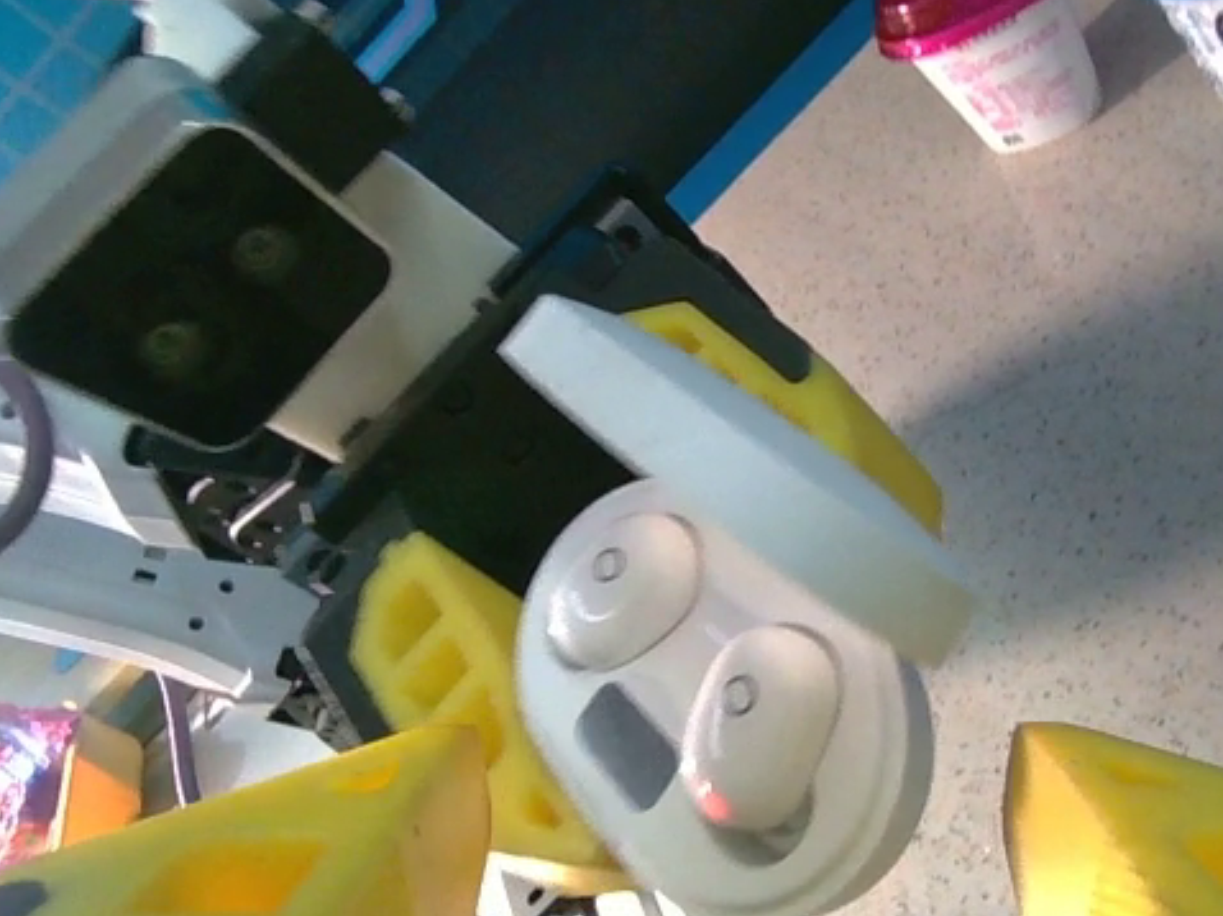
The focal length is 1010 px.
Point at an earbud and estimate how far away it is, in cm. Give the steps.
Pixel: (763, 715)
Endpoints: (720, 826), (796, 630)
Size in the image = √((796 - 720)² + (826 - 630)²) = 210 px
Actual size ≈ 2.1 cm
Distance from the camera = focal length × actual size / size in the image = 1010 × 2.1 / 210 = 10.1 cm
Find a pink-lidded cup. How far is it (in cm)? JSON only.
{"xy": [973, 3], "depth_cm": 45.8}
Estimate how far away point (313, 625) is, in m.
0.159
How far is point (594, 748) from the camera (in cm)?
11.6
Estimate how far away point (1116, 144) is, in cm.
49.7
